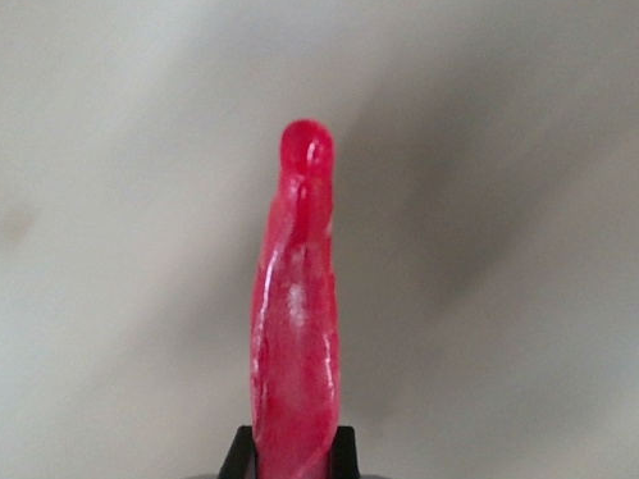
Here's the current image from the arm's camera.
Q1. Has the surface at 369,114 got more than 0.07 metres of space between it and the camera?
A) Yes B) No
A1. A

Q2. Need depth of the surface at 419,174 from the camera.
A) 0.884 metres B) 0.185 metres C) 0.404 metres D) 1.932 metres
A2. B

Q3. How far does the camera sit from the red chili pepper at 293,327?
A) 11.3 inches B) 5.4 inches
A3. B

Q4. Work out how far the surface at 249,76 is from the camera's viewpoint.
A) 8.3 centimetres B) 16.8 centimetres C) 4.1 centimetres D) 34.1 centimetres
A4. B

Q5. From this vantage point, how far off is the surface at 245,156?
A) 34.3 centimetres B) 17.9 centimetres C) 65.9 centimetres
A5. B

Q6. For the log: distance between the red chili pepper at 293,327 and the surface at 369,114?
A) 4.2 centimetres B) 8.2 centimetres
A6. B

